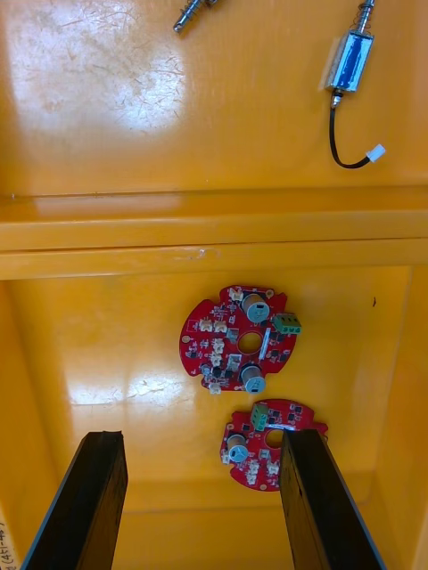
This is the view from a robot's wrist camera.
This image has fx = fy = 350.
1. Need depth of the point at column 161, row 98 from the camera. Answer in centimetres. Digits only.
21.7
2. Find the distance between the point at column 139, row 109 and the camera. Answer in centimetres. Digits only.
21.9
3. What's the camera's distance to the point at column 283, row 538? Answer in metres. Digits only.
0.323
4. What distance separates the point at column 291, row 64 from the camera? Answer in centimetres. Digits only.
21.2
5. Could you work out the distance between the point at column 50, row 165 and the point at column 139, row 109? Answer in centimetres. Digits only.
6.9
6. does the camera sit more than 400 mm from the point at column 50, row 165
nope
